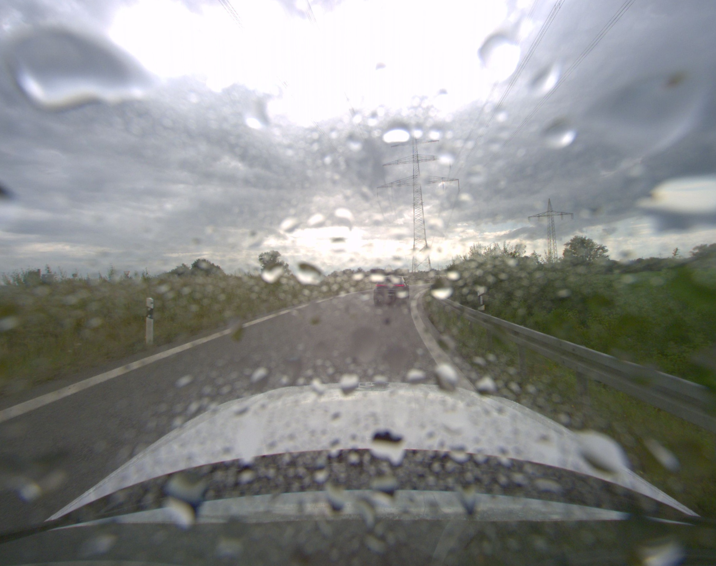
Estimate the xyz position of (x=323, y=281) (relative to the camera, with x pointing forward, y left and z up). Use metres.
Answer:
(32.92, 3.98, 0.25)

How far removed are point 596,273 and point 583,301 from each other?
204 cm

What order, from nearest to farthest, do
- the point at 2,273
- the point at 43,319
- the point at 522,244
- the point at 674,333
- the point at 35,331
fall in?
the point at 674,333 → the point at 35,331 → the point at 43,319 → the point at 522,244 → the point at 2,273

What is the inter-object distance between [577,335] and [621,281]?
625cm

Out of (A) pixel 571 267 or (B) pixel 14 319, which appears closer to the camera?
(B) pixel 14 319

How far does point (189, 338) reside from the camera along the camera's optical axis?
6.83 m

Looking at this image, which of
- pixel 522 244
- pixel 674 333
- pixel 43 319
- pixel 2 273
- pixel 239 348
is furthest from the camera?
pixel 2 273

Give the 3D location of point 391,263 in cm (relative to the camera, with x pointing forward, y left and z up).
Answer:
(1441, -163, 97)

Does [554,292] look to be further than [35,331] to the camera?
Yes

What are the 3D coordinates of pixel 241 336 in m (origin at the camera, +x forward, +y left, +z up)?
(7.45, 2.96, -1.32)

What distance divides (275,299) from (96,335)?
35.9ft

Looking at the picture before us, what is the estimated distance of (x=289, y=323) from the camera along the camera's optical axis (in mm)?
9215

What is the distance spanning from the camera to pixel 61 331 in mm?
8758

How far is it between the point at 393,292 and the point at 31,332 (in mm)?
12338

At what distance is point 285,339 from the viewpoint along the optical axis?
6.88 metres

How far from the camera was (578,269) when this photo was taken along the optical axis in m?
11.7

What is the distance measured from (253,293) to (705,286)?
257ft

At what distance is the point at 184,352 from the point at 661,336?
36.9 ft

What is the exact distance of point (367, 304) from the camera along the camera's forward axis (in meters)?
14.7

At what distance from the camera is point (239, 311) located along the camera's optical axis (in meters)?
13.0

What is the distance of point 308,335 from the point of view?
23.9ft

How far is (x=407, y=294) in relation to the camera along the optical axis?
14.4 meters

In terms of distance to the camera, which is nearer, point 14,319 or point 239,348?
point 239,348
